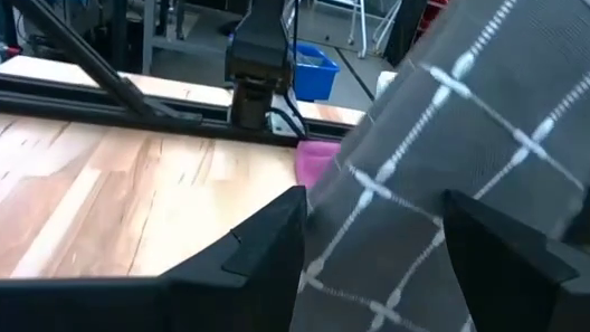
Question: Figure out the distance from the fingertips to the hanging towel at column 486, row 130. Report lengths in centimeters. Reply in plain English.
Answer: 3.8 cm.

